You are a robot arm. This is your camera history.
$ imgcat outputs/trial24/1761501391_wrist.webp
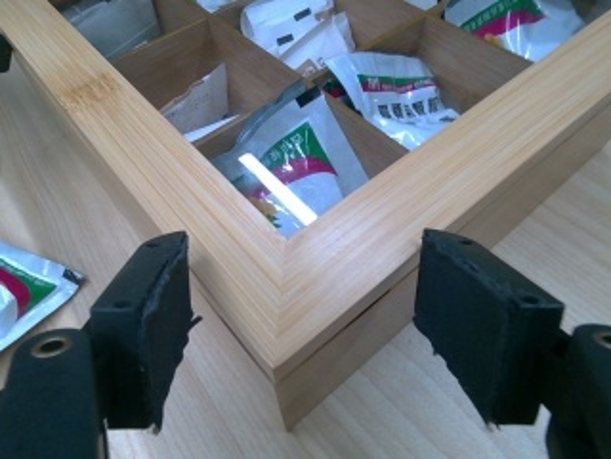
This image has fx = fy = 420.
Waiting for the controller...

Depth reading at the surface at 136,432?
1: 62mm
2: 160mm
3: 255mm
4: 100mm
2

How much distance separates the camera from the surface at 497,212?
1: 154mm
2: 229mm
1

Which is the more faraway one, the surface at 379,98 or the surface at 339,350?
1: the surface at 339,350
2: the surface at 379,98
2

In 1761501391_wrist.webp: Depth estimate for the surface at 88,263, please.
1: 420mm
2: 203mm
2

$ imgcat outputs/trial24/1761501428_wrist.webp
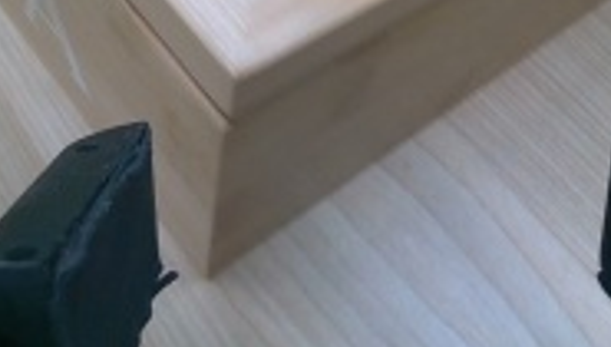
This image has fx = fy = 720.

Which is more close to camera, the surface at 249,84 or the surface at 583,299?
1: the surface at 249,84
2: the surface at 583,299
1

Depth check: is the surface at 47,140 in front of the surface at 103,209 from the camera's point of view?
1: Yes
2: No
2

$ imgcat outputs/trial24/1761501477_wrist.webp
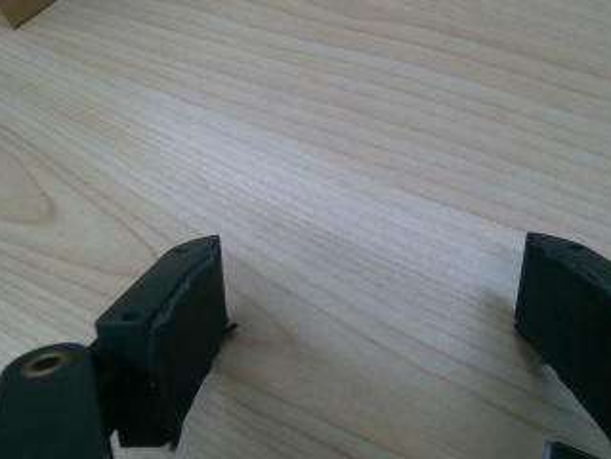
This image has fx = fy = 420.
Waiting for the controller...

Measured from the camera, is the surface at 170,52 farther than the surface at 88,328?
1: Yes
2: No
1

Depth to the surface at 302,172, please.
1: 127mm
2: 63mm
1

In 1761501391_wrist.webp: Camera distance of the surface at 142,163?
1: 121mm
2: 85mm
1

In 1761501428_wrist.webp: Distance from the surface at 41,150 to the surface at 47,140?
3mm

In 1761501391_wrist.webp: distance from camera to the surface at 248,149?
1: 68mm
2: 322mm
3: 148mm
3

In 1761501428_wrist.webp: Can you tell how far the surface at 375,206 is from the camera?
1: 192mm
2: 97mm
1

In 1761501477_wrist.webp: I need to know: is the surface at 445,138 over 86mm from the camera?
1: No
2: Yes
2

